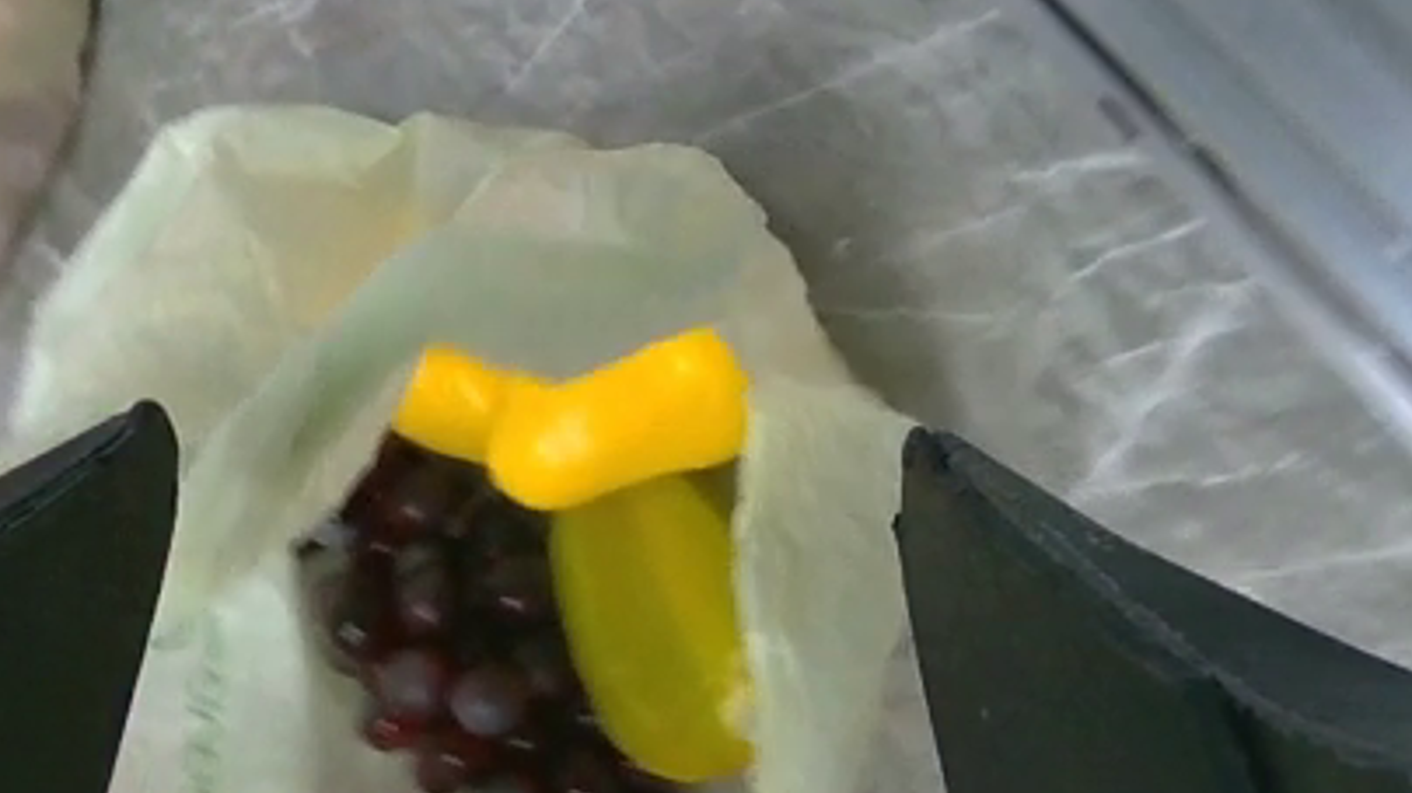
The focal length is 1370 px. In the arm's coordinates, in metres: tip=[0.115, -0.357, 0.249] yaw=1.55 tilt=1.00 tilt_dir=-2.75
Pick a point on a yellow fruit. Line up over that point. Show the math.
Yellow fruit: pixel (644, 557)
Spot straight below the gripper: (1066, 368)
Gap right in the picture: about -0.098 m
Gap up in the picture: about -0.052 m
Picture right, in the arm's axes = (cos(yaw), sin(yaw)) = (cos(1.55), sin(1.55)) = (0.021, 1.000)
Picture up, in the arm's axes = (-sin(yaw), cos(yaw)) = (-1.000, 0.021)
Move = gap right * picture right + gap up * picture up = -0.098 * (0.021, 1.000) + (-0.052) * (-1.000, 0.021) = (0.050, -0.099) m
Goal = tip + move = (0.115, -0.357) + (0.050, -0.099) = (0.165, -0.456) m
Length of the move = sqrt(0.050^2 + (-0.099)^2) = 0.111 m
Lined up before the move (within 0.02 m)? 0.111 >= 0.02, so no
